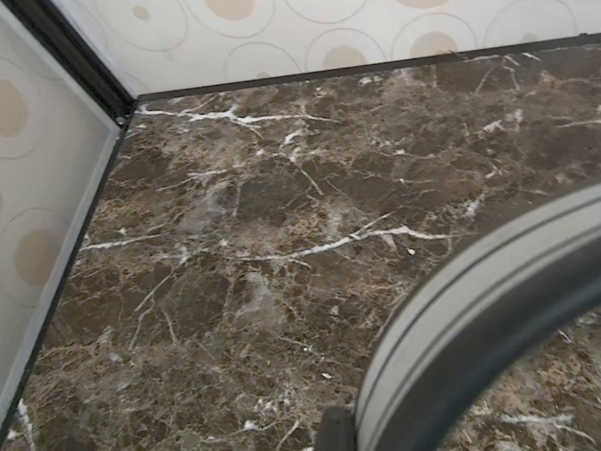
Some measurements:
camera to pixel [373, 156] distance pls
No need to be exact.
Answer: 46 centimetres.
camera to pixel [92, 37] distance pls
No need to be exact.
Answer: 59 centimetres.
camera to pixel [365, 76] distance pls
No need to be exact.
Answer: 52 centimetres.
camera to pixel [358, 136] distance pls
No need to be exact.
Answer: 48 centimetres.
